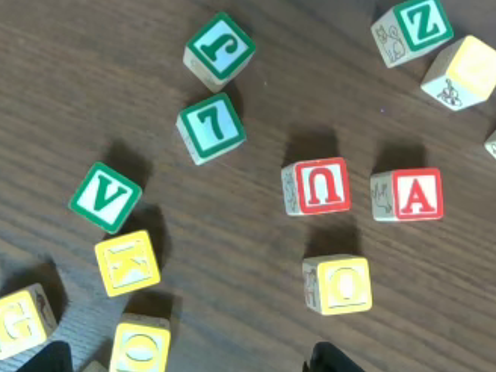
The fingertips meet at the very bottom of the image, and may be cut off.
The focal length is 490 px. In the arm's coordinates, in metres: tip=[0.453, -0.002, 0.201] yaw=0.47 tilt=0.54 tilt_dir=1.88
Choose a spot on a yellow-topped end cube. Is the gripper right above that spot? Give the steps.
Yellow-topped end cube: at (141, 347)
Spot straight below the gripper: (154, 282)
Offset right in the image ~ -0.006 m
Offset up in the image ~ -0.035 m
Image right, in the arm's axes = (cos(yaw), sin(yaw)) = (cos(0.47), sin(0.47)) = (0.892, 0.453)
Image up, in the arm's axes = (-sin(yaw), cos(yaw)) = (-0.453, 0.892)
Move = offset right * image right + offset up * image up = -0.006 * (0.892, 0.453) + (-0.035) * (-0.453, 0.892) = (0.011, -0.034) m
Target = tip + move = (0.453, -0.002) + (0.011, -0.034) = (0.464, -0.036) m
Distance to move = sqrt(0.011**2 + (-0.034)**2) = 0.036 m
Lined up (within 0.02 m)? 0.036 >= 0.02, so no
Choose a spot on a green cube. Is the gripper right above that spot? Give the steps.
Green cube: at (108, 195)
Spot straight below the gripper: (154, 282)
Offset right in the image ~ -0.025 m
Offset up in the image ~ 0.048 m
Image right, in the arm's axes = (cos(yaw), sin(yaw)) = (cos(0.47), sin(0.47)) = (0.892, 0.453)
Image up, in the arm's axes = (-sin(yaw), cos(yaw)) = (-0.453, 0.892)
Move = offset right * image right + offset up * image up = -0.025 * (0.892, 0.453) + 0.048 * (-0.453, 0.892) = (-0.044, 0.031) m
Target = tip + move = (0.453, -0.002) + (-0.044, 0.031) = (0.409, 0.029) m
Distance to move = sqrt((-0.044)**2 + 0.031**2) = 0.054 m
Lined up (within 0.02 m)? 0.054 >= 0.02, so no
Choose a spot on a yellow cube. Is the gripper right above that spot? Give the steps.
Yellow cube: at (124, 251)
Spot straight below the gripper: (154, 282)
Offset right in the image ~ -0.016 m
Offset up in the image ~ 0.017 m
Image right, in the arm's axes = (cos(yaw), sin(yaw)) = (cos(0.47), sin(0.47)) = (0.892, 0.453)
Image up, in the arm's axes = (-sin(yaw), cos(yaw)) = (-0.453, 0.892)
Move = offset right * image right + offset up * image up = -0.016 * (0.892, 0.453) + 0.017 * (-0.453, 0.892) = (-0.022, 0.008) m
Target = tip + move = (0.453, -0.002) + (-0.022, 0.008) = (0.431, 0.006) m
Distance to move = sqrt((-0.022)**2 + 0.008**2) = 0.023 m
Lined up (within 0.02 m)? 0.023 >= 0.02, so no
